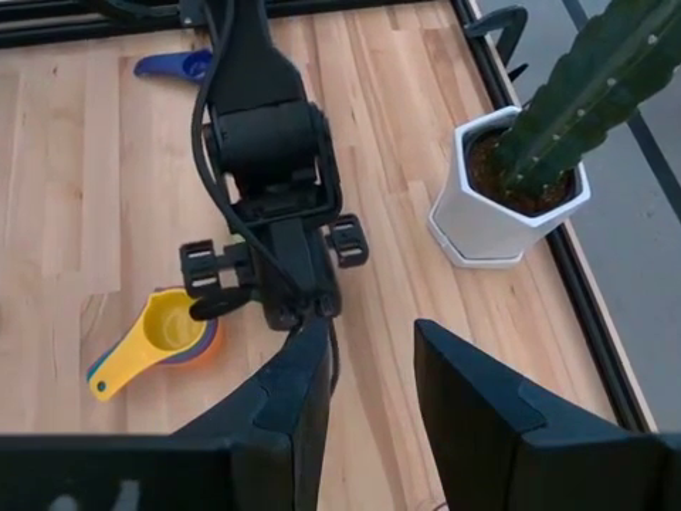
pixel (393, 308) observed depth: 54.8 cm
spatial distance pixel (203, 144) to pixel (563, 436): 29.4 cm
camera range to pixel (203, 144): 30.7 cm
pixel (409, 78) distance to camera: 68.9 cm
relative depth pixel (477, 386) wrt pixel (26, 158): -52.6 cm
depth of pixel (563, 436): 5.7 cm
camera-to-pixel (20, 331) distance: 50.9 cm
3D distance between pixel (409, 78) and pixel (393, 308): 35.8 cm
